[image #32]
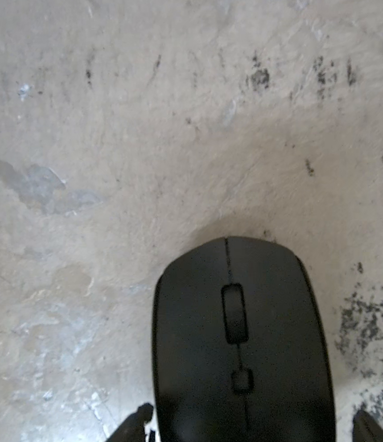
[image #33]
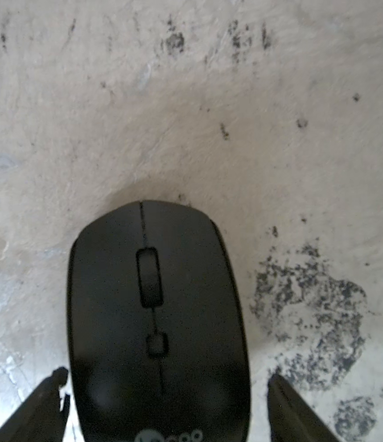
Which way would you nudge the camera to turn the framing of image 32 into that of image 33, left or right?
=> right
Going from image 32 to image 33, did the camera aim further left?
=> no
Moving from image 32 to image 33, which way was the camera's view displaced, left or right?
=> right
